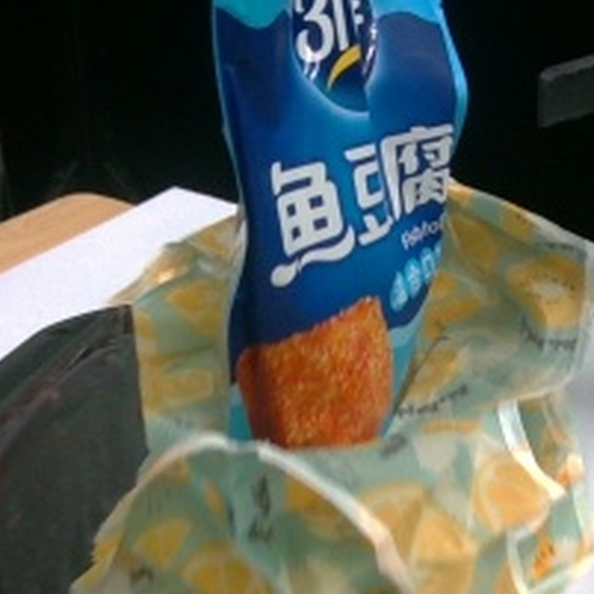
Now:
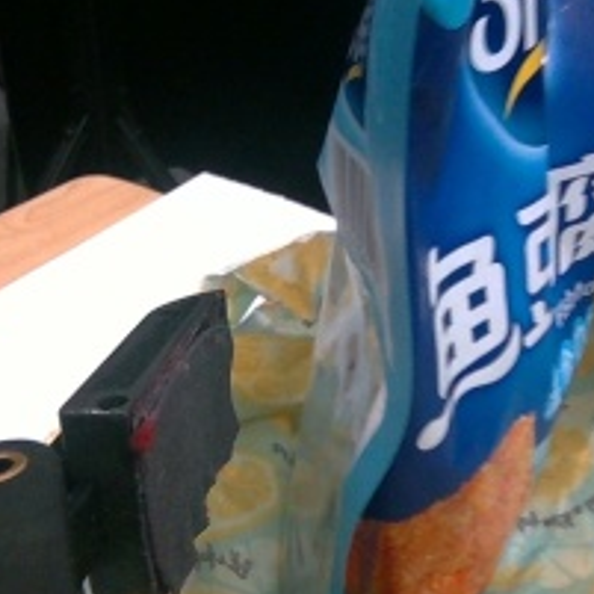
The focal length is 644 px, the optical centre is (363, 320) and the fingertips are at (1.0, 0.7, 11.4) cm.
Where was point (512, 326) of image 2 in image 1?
[347, 225]
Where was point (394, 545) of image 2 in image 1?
[270, 367]
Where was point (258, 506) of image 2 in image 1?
[199, 393]
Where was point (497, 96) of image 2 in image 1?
[320, 77]
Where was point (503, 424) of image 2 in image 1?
[350, 295]
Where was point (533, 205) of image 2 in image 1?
[358, 148]
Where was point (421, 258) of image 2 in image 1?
[261, 165]
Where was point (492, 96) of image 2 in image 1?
[315, 76]
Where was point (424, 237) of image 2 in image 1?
[266, 154]
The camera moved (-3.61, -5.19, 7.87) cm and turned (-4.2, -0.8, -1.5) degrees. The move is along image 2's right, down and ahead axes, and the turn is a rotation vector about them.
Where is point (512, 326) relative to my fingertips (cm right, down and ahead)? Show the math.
In image 1: (347, 225)
Lens distortion: small
With the camera's turn undone = (347, 225) rotated by (4.2, 0.8, 1.5) degrees = (359, 176)
Shift in x = 359 - 512 = -153 px
Pixels from centre = 359 - 363 = -4 px
Depth = (focal length * move right - pixels from centre * move ahead) / shift = (644 * (-3.61) - (-4) * 7.87) / (-153) = (-2324.84 - (-31.48)) / (-153) = -2293.36 / (-153) = 15.0 cm
Right of the camera = (x - centre x) * depth / focal length = (512 - 363) * 15.0 / 644 = 3.5 cm
Down from the camera = (y - centre y) * depth / focal length = (326 - 320) * 15.0 / 644 = 0.1 cm
From the fingertips = (right, down, depth) - fingertips = (3.5, 0.1, 15.0) - (1.0, 0.7, 11.4) = (2.5, -0.6, 3.6) cm
Would closing now pinch that exact spot? no
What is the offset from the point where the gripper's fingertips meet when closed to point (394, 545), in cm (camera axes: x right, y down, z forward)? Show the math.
In image 1: (270, 367)
Lens distortion: small
With the camera's turn undone = (270, 367) rotated by (4.2, 0.8, 1.5) degrees = (279, 317)
Shift in y = 317 - 545 = -228 px
Pixels from centre = 317 - 320 = -3 px
Depth = (focal length * move down - pixels from centre * move ahead) / shift = (644 * (-5.19) - (-3) * 7.87) / (-228) = (-3342.36 - (-23.61)) / (-228) = -3318.75 / (-228) = 14.6 cm
Right of the camera = (x - centre x) * depth / focal length = (394 - 363) * 14.6 / 644 = 0.7 cm
Down from the camera = (y - centre y) * depth / focal length = (545 - 320) * 14.6 / 644 = 5.1 cm
From the fingertips = (right, down, depth) - fingertips = (0.7, 5.1, 14.6) - (1.0, 0.7, 11.4) = (-0.3, 4.4, 3.2) cm
Would closing now pinch that exact spot? no
